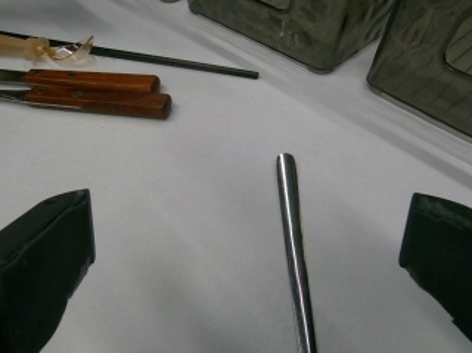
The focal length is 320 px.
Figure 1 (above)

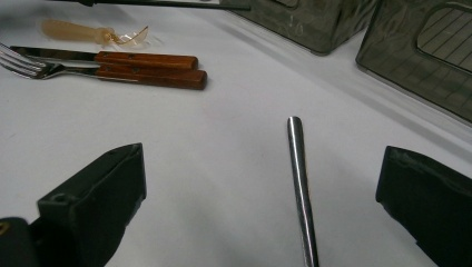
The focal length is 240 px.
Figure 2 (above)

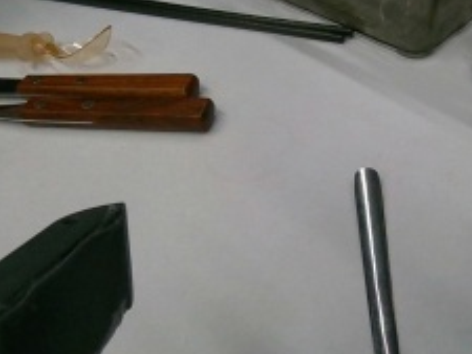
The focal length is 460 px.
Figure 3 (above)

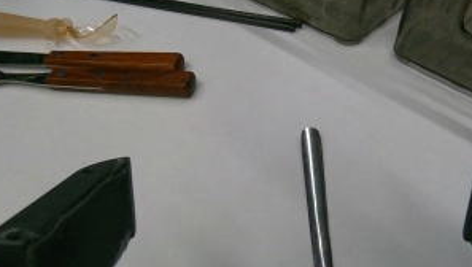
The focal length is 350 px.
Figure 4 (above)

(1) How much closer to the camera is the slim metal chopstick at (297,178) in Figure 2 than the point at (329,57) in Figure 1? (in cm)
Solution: 6.9 cm
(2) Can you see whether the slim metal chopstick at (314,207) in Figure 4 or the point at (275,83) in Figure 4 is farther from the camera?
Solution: the point at (275,83) in Figure 4
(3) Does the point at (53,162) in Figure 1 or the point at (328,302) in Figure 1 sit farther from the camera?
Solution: the point at (53,162) in Figure 1
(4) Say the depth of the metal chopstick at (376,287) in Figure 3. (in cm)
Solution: approx. 14.2 cm
